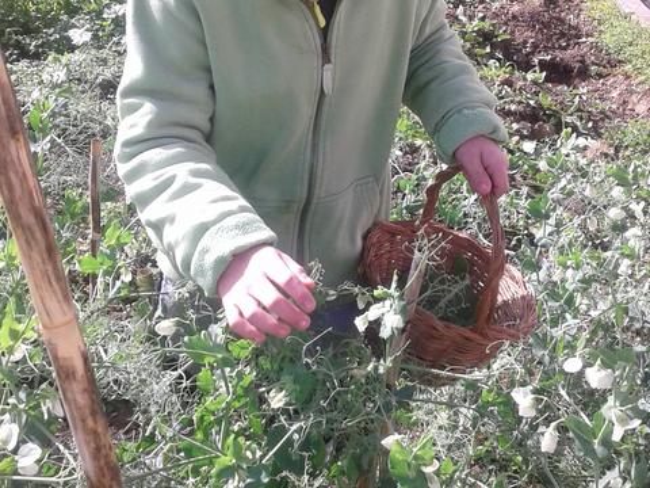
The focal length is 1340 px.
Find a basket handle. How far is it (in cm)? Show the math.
Location: (496, 246)
Edges: (447, 168), (492, 321)
Size in the image = sqrt((492 - 447)^2 + (321 - 168)^2) = 159 px
Physical size ≈ 25.5 cm
Distance from the camera = focal length * physical size / size in the image = 1340 * 25.5 / 159 = 214.9 cm
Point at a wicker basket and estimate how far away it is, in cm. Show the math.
Location: (482, 274)
Edges: (406, 222), (499, 347)
Size in the image = sqrt((499 - 406)^2 + (347 - 222)^2) = 156 px
Physical size ≈ 26.0 cm
Distance from the camera = focal length * physical size / size in the image = 1340 * 26.0 / 156 = 223.3 cm
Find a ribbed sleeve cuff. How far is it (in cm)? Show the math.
Location: (226, 247)
Edges: (192, 278), (259, 217)
Size in the image = sqrt((259 - 192)^2 + (278 - 217)^2) = 91 px
Physical size ≈ 12.9 cm
Distance from the camera = focal length * physical size / size in the image = 1340 * 12.9 / 91 = 190.0 cm
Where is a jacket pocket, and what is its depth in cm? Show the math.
Location: (341, 229)
Edges: (324, 279), (366, 176)
Size in the image = sqrt((366 - 324)^2 + (279 - 176)^2) = 111 px
Physical size ≈ 20.4 cm
Distance from the camera = focal length * physical size / size in the image = 1340 * 20.4 / 111 = 246.3 cm
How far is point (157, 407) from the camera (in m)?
2.221
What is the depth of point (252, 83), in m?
2.248
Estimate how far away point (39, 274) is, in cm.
161.3
